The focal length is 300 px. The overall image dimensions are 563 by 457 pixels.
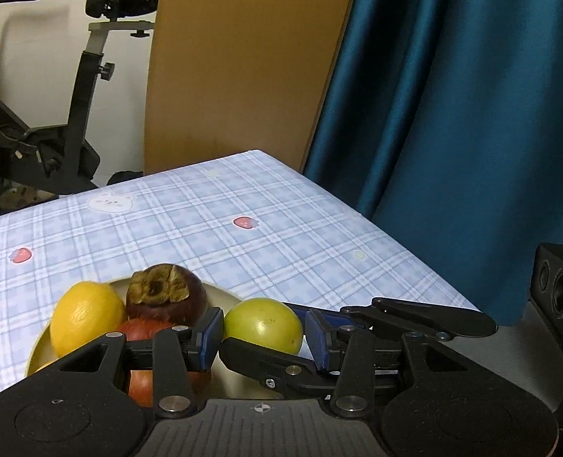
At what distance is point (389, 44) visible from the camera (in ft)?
1.46

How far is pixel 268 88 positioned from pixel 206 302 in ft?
1.37

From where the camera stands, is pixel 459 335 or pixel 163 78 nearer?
pixel 459 335

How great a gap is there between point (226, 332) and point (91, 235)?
8.81 inches

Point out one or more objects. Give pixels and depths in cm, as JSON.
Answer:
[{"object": "yellow lemon", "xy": [85, 316], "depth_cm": 15.1}, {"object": "dark mangosteen", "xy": [166, 294], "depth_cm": 18.0}, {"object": "red apple", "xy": [141, 386], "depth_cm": 12.5}, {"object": "pale plate", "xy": [228, 378], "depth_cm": 19.4}, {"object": "wooden board", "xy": [236, 64], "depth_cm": 45.2}, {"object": "round green-yellow fruit", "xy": [265, 328], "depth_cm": 13.9}]

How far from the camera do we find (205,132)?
1.697 feet

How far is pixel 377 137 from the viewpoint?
51.1cm

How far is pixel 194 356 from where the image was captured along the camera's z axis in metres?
0.09

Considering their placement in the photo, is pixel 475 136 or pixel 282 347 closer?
pixel 282 347

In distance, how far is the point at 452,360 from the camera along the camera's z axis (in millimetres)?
72

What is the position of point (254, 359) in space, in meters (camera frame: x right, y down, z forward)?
(-0.012, 0.058, 0.124)

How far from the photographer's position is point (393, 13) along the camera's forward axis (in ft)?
1.36

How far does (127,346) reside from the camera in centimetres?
8.6

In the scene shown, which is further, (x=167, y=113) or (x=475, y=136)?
(x=167, y=113)

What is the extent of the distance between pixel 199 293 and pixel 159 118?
0.40 meters

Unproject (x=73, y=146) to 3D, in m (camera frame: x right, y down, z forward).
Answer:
(-0.637, -0.267, 0.746)

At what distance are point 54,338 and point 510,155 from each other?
0.52m

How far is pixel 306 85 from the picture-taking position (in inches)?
19.75
